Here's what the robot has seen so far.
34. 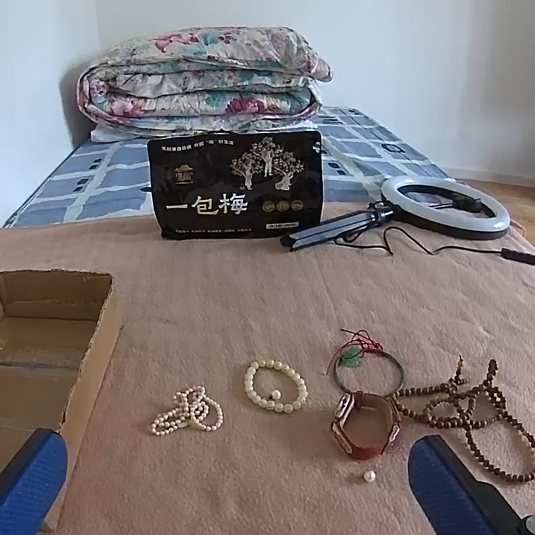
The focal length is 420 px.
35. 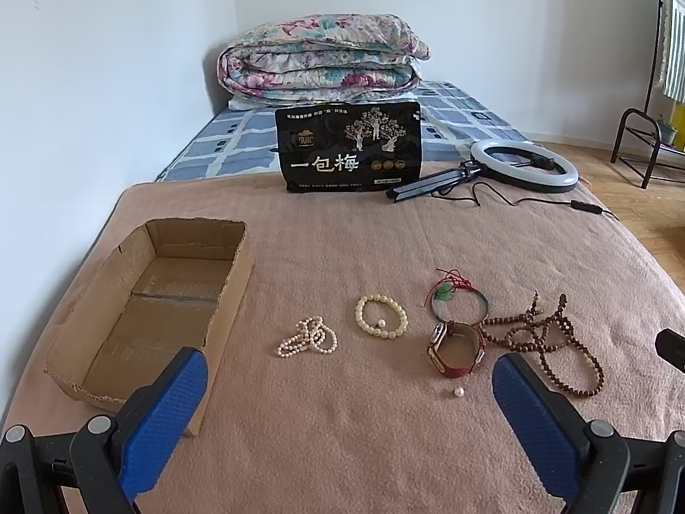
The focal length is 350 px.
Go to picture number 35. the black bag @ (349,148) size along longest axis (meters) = 0.240
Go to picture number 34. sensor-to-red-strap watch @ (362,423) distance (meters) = 0.335
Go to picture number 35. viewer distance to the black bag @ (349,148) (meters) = 0.550
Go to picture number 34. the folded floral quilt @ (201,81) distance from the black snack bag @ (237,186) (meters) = 0.718
